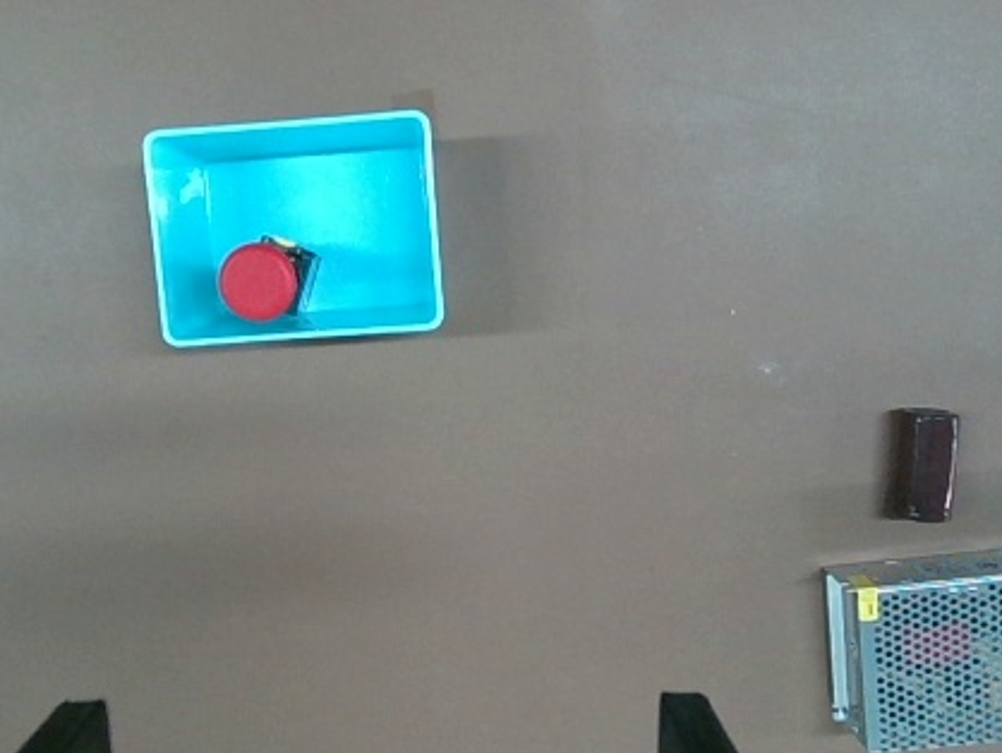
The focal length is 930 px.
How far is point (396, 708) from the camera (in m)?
0.568
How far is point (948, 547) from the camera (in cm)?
54.2
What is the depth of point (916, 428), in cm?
51.7
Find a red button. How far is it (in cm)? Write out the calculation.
Location: (252, 284)
Edges: (219, 282), (298, 282)
Size in pixels = 298 − 219 = 79 px
Real size ≈ 3.9 cm
Distance from the camera = focal length × real size ÷ size in pixels = 930 × 3.9 ÷ 79 = 45.9 cm
